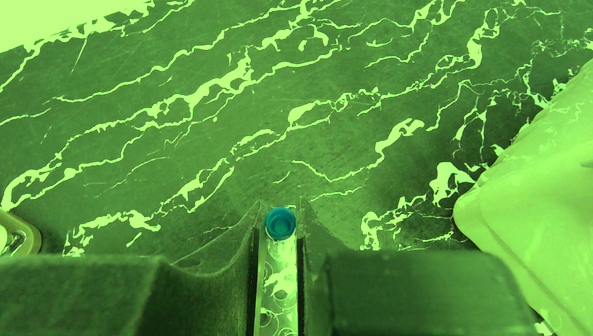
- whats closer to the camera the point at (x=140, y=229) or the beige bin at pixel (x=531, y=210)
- It looks like the beige bin at pixel (x=531, y=210) is nearer.
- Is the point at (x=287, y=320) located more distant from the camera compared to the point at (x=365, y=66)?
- Nope
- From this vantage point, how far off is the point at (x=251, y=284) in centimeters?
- Estimated at 8.9cm.
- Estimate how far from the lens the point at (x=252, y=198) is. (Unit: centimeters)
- The camera is 21.5cm from the point at (x=252, y=198).
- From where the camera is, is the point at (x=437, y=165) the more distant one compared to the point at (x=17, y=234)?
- Yep
